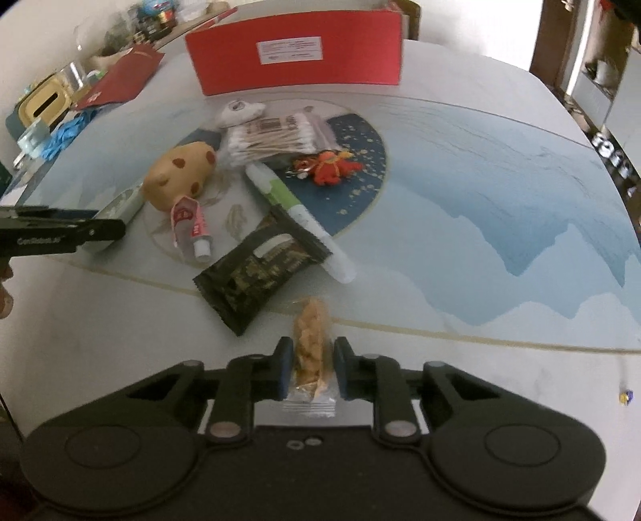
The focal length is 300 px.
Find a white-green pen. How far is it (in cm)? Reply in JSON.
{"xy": [297, 209], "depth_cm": 20.5}
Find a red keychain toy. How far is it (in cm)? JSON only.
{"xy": [329, 166], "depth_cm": 23.0}
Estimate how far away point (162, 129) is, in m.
0.33
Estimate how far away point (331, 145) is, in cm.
23.2
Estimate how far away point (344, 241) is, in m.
0.21
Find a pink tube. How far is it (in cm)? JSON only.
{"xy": [190, 225], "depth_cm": 21.0}
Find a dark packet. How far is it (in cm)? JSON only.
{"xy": [261, 273], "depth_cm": 17.2}
